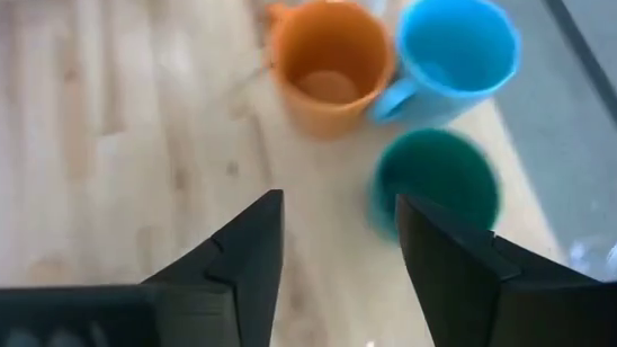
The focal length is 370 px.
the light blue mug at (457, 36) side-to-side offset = Right by 10.4 centimetres
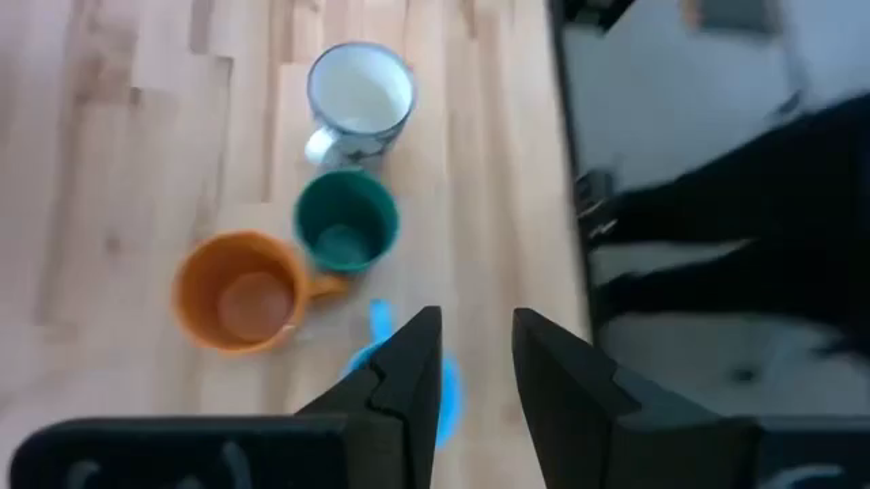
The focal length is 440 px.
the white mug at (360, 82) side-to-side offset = Left by 7.5 centimetres
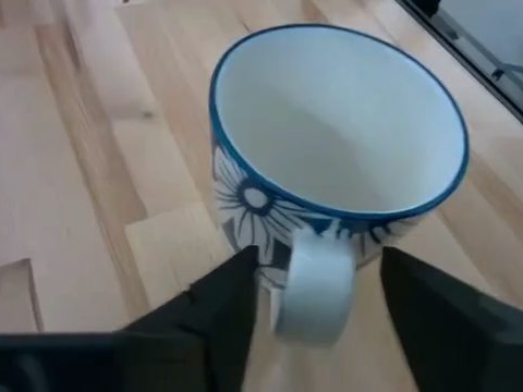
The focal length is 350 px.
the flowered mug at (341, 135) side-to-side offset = Right by 1.0 centimetres
